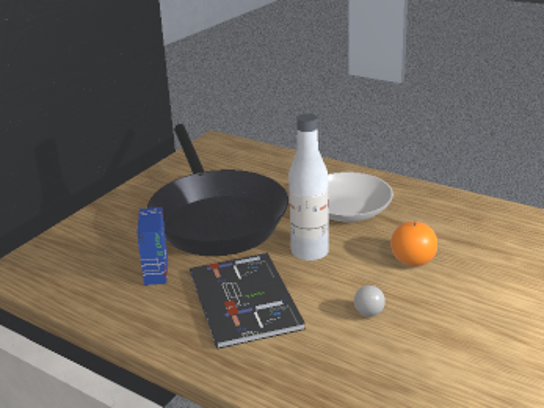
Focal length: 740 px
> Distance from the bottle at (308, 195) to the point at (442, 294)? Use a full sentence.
In the real scene, the point at (442, 294) and the bottle at (308, 195) are separated by 24.1cm, point to point.
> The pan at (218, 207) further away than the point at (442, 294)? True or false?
true
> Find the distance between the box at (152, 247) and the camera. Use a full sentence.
From the lens, the box at (152, 247) is about 110.5cm away.
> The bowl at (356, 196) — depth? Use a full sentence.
As far as I can tell, the bowl at (356, 196) is 134.0cm from the camera.
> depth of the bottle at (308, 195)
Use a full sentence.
The distance between the lens and the bottle at (308, 195) is 112.2cm.
